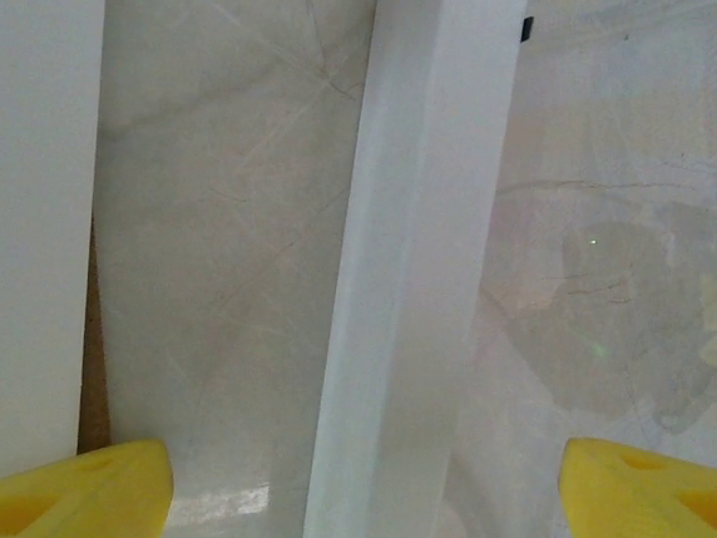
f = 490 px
The photo places the point at (198, 528) at a depth of 10.3 centimetres.
Along the camera's viewing axis, the point at (327, 119) is 10.3 centimetres out.
From the lens, the point at (649, 361) is about 17.0 centimetres away.
Of the point at (315, 151) and the point at (50, 227), the more remote from the camera is the point at (315, 151).
Measured from the camera, the point at (708, 117) is 16.4 centimetres away.
The point at (589, 521) is at a depth of 8.2 centimetres.
distance from the point at (198, 528) to the point at (589, 521) is roughly 7.7 centimetres
